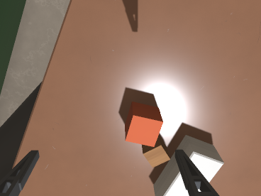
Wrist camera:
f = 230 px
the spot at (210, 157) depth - 0.247 m
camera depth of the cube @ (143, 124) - 0.227 m
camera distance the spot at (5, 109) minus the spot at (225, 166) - 0.855 m
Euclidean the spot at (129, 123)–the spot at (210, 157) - 0.095 m
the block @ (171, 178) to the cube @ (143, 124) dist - 0.082 m
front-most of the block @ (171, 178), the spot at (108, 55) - the spot at (108, 55)
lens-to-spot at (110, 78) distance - 0.238 m
